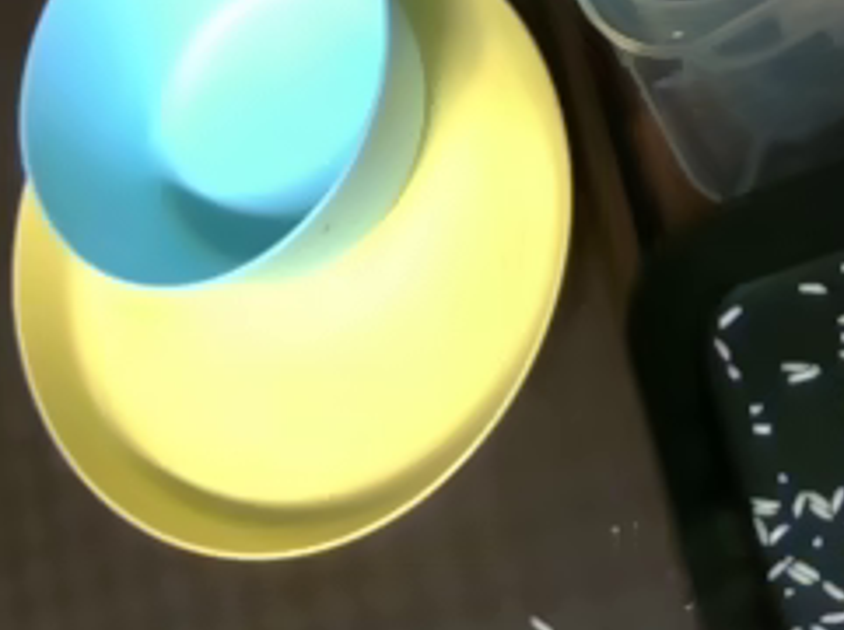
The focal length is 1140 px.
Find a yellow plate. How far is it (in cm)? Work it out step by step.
Pixel: (267, 407)
Endpoints: (74, 463), (551, 89)
Size in pixels = √((551 − 74)² + (463 − 89)²) = 606 px
Actual size ≈ 18.0 cm
Distance = focal length × actual size ÷ size in pixels = 1140 × 18.0 ÷ 606 = 33.9 cm
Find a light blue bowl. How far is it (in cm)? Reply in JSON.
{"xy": [222, 75], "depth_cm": 35.0}
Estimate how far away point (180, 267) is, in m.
0.325
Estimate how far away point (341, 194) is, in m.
0.292
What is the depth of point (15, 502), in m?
0.372
